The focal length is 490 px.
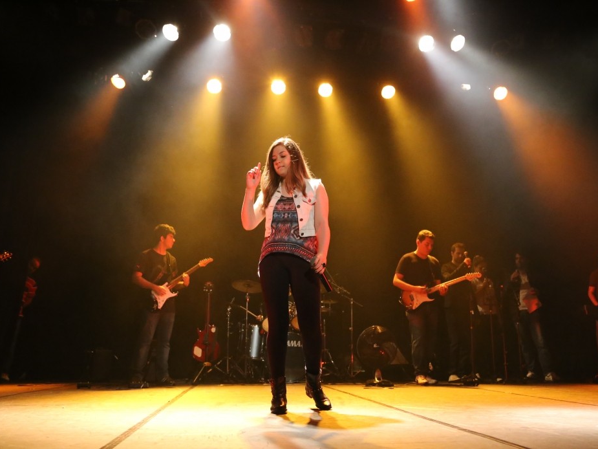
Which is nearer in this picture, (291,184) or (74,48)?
(291,184)

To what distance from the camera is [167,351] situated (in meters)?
6.61

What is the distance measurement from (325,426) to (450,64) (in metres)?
6.64

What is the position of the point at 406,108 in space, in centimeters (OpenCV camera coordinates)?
(188, -202, 846)

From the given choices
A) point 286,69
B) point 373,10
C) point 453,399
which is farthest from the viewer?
point 286,69

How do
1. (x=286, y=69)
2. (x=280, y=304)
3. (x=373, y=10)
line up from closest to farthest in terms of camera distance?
(x=280, y=304), (x=373, y=10), (x=286, y=69)

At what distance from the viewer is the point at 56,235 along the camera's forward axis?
753cm

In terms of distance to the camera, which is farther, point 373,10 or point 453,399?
point 373,10

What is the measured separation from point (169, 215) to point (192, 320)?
5.95 feet

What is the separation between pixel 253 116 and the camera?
839 centimetres

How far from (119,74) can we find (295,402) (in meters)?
5.63

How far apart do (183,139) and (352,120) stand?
2.94 meters

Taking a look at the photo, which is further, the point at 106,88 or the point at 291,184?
the point at 106,88

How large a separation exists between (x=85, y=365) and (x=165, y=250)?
1.88m

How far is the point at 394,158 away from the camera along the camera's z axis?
29.1 feet

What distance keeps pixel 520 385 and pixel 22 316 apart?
6.88 meters

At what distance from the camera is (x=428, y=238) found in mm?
6341

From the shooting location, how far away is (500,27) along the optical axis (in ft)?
22.3

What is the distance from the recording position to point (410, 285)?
244 inches

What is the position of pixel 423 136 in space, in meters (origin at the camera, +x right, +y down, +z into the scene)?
(2.23, -1.58, 8.71)

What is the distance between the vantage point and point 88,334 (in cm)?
749

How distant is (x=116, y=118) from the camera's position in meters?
7.85

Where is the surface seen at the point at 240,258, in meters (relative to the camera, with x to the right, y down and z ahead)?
(-1.00, 0.59, 8.43)
